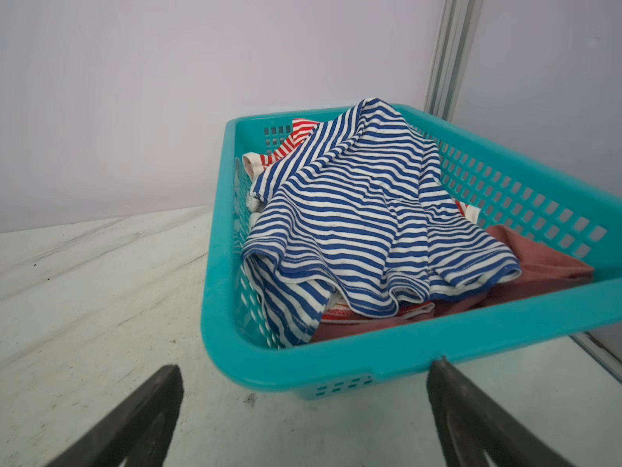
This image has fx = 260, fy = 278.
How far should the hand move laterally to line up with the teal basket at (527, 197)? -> The sideways correction needed to align the end effector with the teal basket at (527, 197) is 19.3 cm right.
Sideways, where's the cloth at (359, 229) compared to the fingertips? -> The lateral move that lines the hand up with the cloth at (359, 229) is 4.9 cm right.
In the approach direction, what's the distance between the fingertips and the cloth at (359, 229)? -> Along where the gripper points, the separation between its tips and the cloth at (359, 229) is 14.3 cm.
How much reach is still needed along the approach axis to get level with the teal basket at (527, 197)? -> The forward distance from the fingertips along the gripper's axis to the teal basket at (527, 197) is 15.1 cm.
